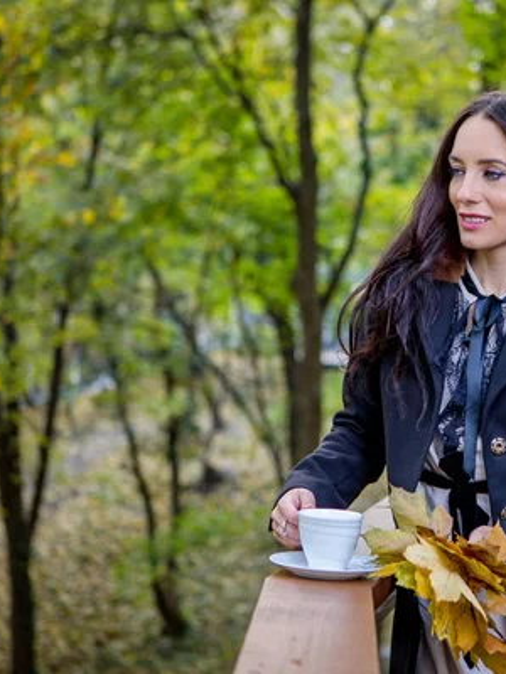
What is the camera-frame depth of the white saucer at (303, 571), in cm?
203.7
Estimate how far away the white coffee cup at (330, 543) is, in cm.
200.4
